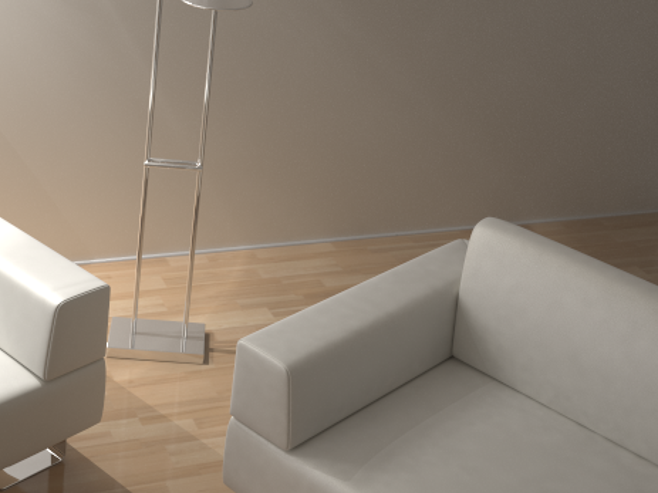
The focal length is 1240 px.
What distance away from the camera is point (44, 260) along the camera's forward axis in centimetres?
307

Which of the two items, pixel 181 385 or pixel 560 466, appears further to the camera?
pixel 181 385

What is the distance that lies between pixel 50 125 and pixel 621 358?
1987 mm

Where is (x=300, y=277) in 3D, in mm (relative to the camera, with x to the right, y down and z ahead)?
(-100, 102, 4400)

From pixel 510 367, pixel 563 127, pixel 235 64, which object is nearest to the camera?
pixel 510 367

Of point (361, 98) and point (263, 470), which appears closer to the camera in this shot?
point (263, 470)

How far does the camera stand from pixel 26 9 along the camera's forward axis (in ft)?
12.4

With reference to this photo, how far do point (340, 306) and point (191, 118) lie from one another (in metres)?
1.38

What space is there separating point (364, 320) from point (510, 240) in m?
0.44

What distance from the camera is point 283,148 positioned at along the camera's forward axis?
4418mm

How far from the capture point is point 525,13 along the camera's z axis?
4.58 metres

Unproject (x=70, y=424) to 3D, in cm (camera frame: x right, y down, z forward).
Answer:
(-62, 42, 310)

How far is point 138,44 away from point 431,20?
3.58 feet

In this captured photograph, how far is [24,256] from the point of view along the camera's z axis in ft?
10.1

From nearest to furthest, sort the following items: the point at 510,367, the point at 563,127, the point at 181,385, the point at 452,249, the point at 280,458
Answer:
the point at 280,458
the point at 510,367
the point at 452,249
the point at 181,385
the point at 563,127

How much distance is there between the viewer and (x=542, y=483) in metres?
2.85

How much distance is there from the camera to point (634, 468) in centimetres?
295

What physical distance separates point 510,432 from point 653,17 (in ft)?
7.90

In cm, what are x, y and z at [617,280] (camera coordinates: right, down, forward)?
(67, 7, 301)

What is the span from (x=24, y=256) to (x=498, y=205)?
7.68ft

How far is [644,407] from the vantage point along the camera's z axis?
2955mm

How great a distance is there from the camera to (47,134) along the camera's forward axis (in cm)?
402
